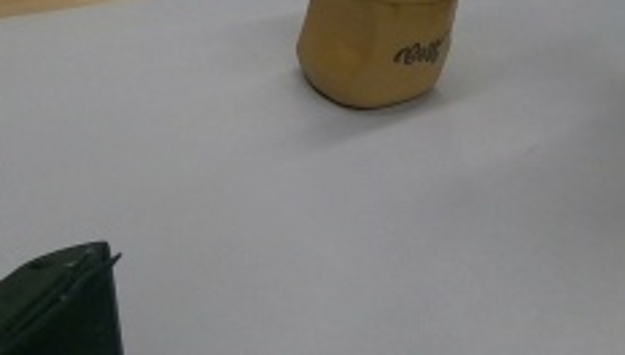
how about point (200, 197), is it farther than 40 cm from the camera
no
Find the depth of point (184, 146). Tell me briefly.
The image puts point (184, 146) at a depth of 28.0 cm.
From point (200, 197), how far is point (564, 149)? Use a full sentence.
The direct distance between point (200, 197) and point (564, 149) works out to 19.6 cm.
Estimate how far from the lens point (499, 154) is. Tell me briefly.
The camera is separated from point (499, 154) by 30.5 cm.
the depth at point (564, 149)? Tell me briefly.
In camera coordinates, point (564, 149) has a depth of 31.5 cm.
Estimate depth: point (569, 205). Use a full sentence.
From the look of it, point (569, 205) is 27.6 cm from the camera.
